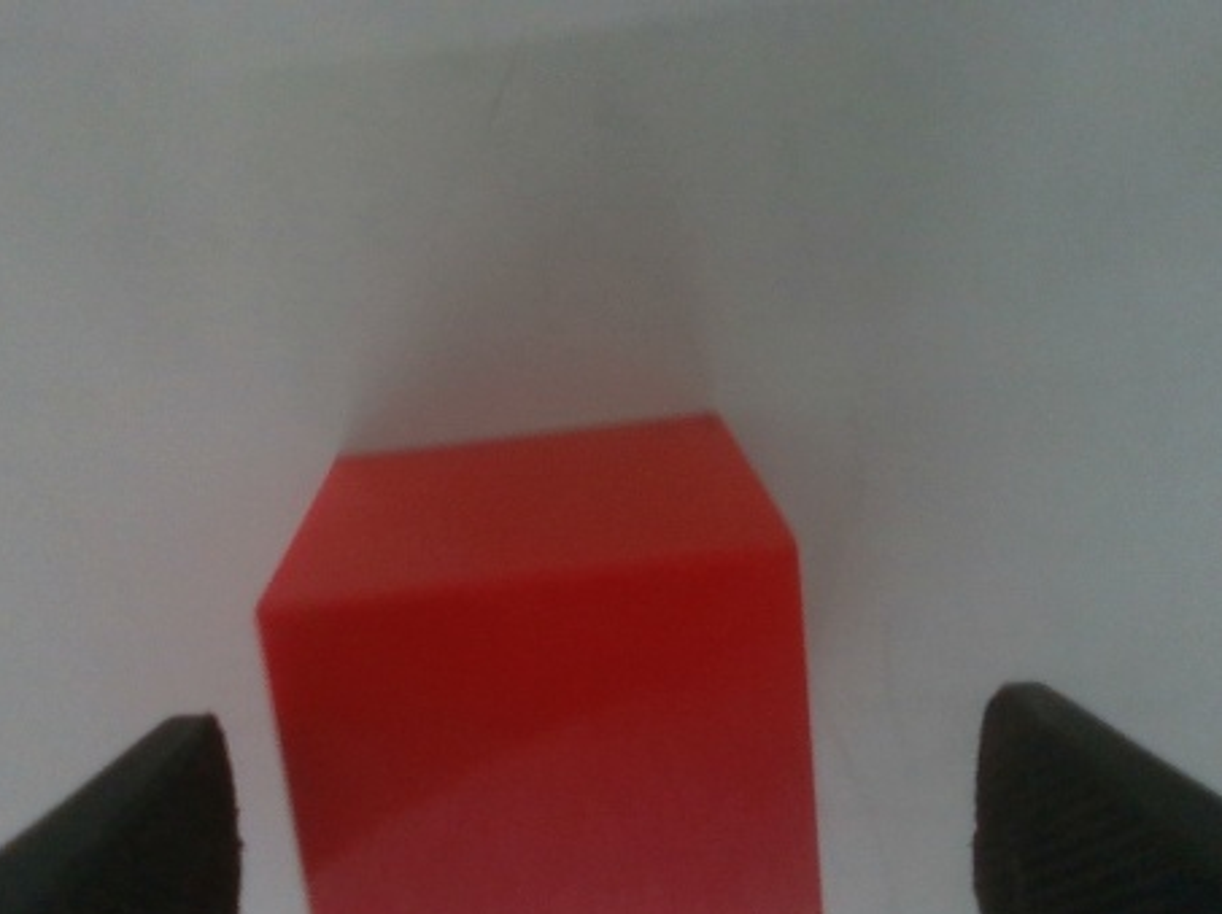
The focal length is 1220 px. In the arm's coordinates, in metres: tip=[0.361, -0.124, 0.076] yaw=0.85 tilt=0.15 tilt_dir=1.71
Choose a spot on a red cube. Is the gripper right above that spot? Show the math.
Red cube: pixel (535, 686)
Going straight down, the gripper lands at: (616, 803)
Error right in the picture ~ -0.007 m
Error up in the picture ~ 0.014 m
Picture right, in the arm's axes = (cos(yaw), sin(yaw)) = (cos(0.85), sin(0.85)) = (0.660, 0.751)
Picture up, in the arm's axes = (-sin(yaw), cos(yaw)) = (-0.751, 0.660)
Move = error right * picture right + error up * picture up = -0.007 * (0.660, 0.751) + 0.014 * (-0.751, 0.660) = (-0.015, 0.004) m
Target = tip + move = (0.361, -0.124) + (-0.015, 0.004) = (0.346, -0.120) m
Distance to move = sqrt((-0.015)**2 + 0.004**2) = 0.016 m
Lined up (within 0.02 m)? 0.016 < 0.02, so yes
